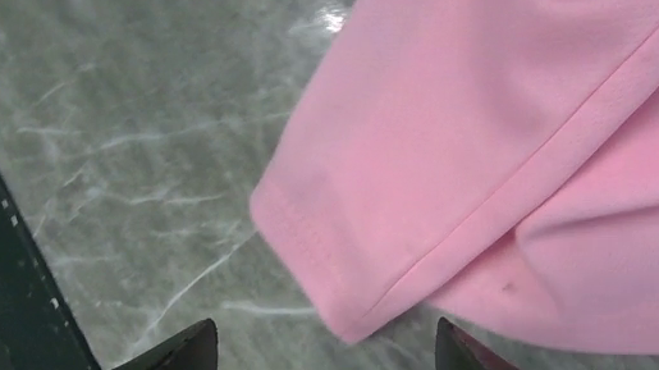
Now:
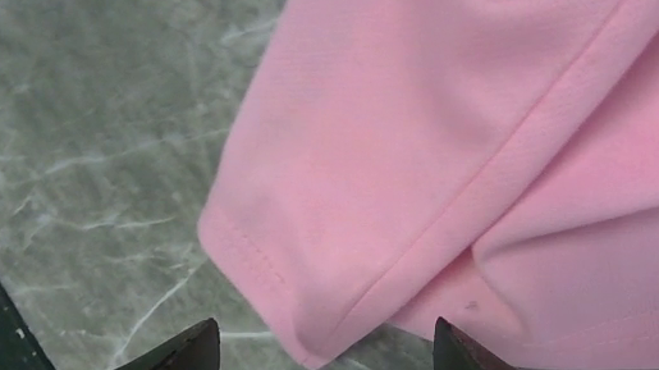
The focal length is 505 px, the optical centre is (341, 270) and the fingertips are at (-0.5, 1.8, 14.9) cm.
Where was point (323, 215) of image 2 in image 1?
[375, 193]
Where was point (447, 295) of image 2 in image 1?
[486, 275]
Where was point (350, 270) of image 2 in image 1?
[395, 248]
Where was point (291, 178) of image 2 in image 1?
[347, 158]
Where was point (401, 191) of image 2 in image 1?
[452, 173]
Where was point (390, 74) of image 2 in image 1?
[451, 66]
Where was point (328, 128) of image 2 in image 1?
[387, 113]
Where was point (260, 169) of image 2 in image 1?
[317, 151]
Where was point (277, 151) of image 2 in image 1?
[335, 133]
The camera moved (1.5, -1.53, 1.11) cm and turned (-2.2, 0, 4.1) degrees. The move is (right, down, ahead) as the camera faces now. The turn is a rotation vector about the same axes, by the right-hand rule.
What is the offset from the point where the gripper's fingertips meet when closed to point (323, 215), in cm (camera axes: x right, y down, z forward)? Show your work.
In image 1: (375, 193)
Lens distortion: small
With the camera's turn undone = (375, 193) rotated by (2.2, 0, -4.1) degrees = (369, 171)
Shift in x = 369 − 323 = 46 px
Pixels from centre = 369 − 341 = 28 px
Depth = (focal length × move right − pixels from centre × move ahead) / shift = (505 × 1.5 − 28 × 1.11) / 46 = (757.5 − 31.08) / 46 = 726.42 / 46 = 15.8 cm
Right of the camera = (x − centre x) × depth / focal length = (323 − 341) × 15.8 / 505 = -0.6 cm
Down from the camera = (y − centre y) × depth / focal length = (215 − 270) × 15.8 / 505 = -1.7 cm
From the fingertips = (right, down, depth) − fingertips = (-0.6, -1.7, 15.8) − (-0.5, 1.8, 14.9) = (-0.1, -3.5, 0.9) cm
Would the fingertips close on that exact spot? no
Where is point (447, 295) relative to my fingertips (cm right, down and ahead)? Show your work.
In image 1: (486, 275)
Lens distortion: small
With the camera's turn undone = (486, 275) rotated by (2.2, 0, -4.1) degrees = (485, 245)
Shift in y = 245 − 295 = -50 px
Pixels from centre = 245 − 270 = -25 px
Depth = (focal length × move down − pixels from centre × move ahead) / shift = (505 × (-1.53) − (-25) × 1.11) / (-50) = (-772.65 − (-27.75)) / (-50) = -744.9 / (-50) = 14.9 cm
Right of the camera = (x − centre x) × depth / focal length = (447 − 341) × 14.9 / 505 = 3.1 cm
Down from the camera = (y − centre y) × depth / focal length = (295 − 270) × 14.9 / 505 = 0.7 cm
From the fingertips = (right, down, depth) − fingertips = (3.1, 0.7, 14.9) − (-0.5, 1.8, 14.9) = (3.6, -1.1, 0.0) cm
Would the fingertips close on that exact spot? maybe
